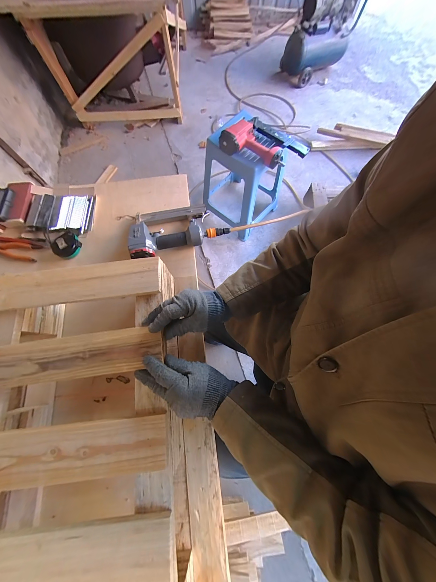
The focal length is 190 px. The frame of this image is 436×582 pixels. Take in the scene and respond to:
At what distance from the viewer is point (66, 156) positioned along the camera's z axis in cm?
134.5

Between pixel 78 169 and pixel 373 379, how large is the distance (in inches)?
72.72

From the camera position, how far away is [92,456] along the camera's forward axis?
30.0cm

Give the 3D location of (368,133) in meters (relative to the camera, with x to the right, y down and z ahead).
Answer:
(0.984, -1.030, 1.269)

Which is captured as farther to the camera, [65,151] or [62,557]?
[65,151]

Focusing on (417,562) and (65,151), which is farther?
(65,151)

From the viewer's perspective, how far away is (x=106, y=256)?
1.883 ft

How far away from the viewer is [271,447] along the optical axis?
0.866 ft

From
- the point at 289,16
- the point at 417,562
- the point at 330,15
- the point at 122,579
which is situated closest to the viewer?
the point at 417,562

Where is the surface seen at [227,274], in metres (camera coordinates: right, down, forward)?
(0.056, -0.097, 1.165)

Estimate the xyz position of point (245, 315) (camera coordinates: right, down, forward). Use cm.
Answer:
(5.6, 5.1, 39.9)

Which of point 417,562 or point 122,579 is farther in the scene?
point 122,579

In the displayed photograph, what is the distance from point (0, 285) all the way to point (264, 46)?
2.29m

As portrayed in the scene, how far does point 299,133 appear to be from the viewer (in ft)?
4.34

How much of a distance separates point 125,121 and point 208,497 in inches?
76.26

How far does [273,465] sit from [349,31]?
8.822ft

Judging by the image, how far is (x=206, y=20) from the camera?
1.32 m

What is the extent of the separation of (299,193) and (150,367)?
1.40m

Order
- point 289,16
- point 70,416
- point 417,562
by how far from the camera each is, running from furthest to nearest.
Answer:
point 289,16 → point 70,416 → point 417,562

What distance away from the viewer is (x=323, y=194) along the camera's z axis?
42.63 inches

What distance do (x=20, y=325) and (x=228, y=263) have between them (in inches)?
37.36

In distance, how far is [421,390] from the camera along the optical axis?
14.2 cm

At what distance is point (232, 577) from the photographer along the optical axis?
661 millimetres
